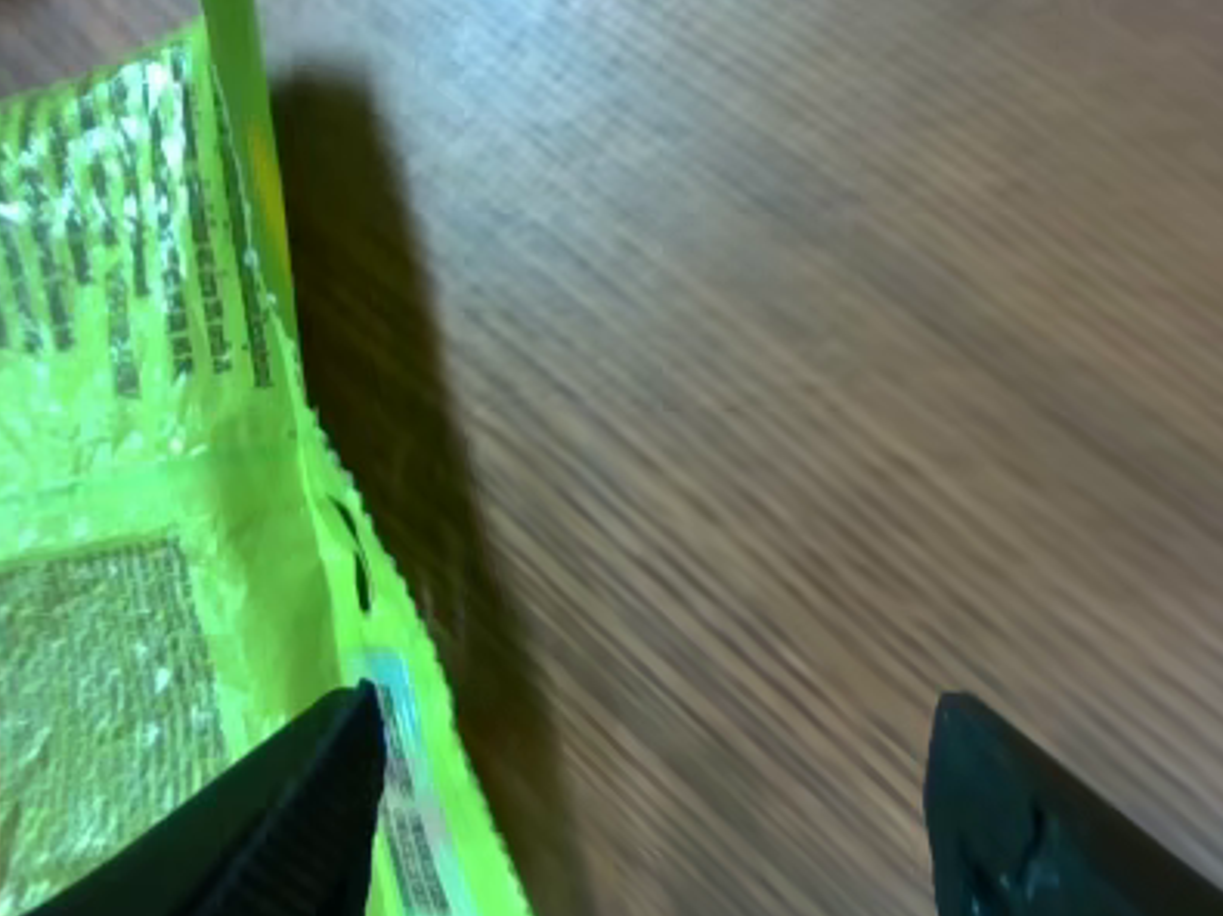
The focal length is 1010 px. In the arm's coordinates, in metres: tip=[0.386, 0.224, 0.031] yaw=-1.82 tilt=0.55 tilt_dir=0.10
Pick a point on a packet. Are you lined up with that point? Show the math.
Packet: pixel (32, 570)
Going straight down, the gripper lands at: (718, 652)
Gap right in the image ≈ -0.099 m
Gap up in the image ≈ 0.010 m
Image right, in the arm's axes = (cos(yaw), sin(yaw)) = (cos(-1.82), sin(-1.82)) = (-0.247, -0.969)
Image up, in the arm's axes = (-sin(yaw), cos(yaw)) = (0.969, -0.247)
Move = gap right × image right + gap up × image up = -0.099 × (-0.247, -0.969) + 0.010 × (0.969, -0.247) = (0.034, 0.093) m
Target = tip + move = (0.386, 0.224) + (0.034, 0.093) = (0.420, 0.317) m
Distance to move = √(0.034² + 0.093²) = 0.099 m
Lined up (within 0.02 m)? 0.099 ≥ 0.02, so no
